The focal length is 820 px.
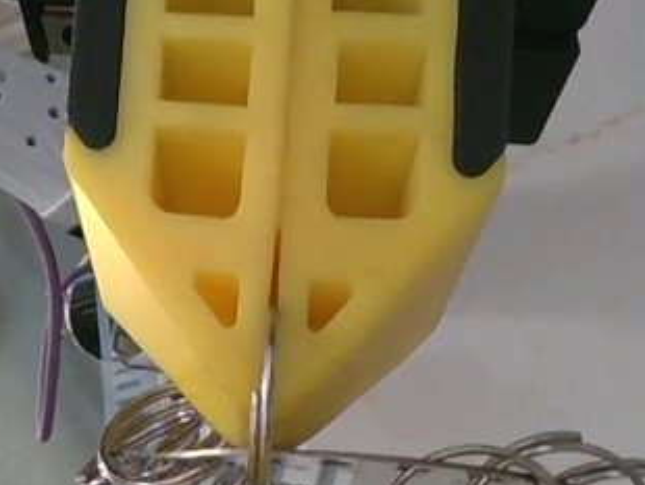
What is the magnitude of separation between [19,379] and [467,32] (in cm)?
50.6

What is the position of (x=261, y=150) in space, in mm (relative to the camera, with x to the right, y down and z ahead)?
(-7, -10, 92)

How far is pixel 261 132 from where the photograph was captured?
0.09m

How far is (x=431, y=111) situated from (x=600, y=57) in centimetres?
47.2

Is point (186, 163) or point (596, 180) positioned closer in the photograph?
point (186, 163)

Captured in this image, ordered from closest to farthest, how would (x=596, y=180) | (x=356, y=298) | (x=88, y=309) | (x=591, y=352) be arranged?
(x=356, y=298) → (x=591, y=352) → (x=596, y=180) → (x=88, y=309)

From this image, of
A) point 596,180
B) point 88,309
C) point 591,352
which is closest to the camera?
point 591,352

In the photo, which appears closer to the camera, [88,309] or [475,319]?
[475,319]

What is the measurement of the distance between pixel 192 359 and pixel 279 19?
0.131 ft

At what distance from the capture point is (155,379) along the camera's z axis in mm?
510

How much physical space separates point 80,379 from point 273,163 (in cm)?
47.2

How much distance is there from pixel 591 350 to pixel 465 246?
0.38 metres

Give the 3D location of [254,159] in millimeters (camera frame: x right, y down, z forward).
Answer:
(-8, -9, 92)

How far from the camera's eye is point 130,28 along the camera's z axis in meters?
0.10

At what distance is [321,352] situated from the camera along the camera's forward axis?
8.9cm

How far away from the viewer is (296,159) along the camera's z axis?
0.09 m

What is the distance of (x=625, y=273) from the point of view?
468 millimetres

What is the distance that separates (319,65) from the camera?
3.81 inches

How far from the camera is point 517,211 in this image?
19.69 inches

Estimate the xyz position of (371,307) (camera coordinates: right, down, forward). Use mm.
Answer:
(5, 7, 90)

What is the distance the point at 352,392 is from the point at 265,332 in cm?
1.6

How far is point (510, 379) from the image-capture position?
1.498 feet

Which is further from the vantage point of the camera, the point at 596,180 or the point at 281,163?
the point at 596,180
